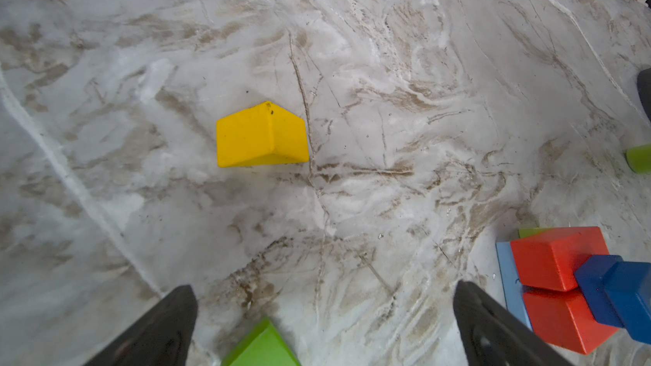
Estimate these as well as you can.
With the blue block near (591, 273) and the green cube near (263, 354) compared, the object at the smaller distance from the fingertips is the green cube.
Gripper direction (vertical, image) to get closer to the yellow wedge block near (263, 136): up.
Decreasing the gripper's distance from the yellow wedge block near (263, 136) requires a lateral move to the left.
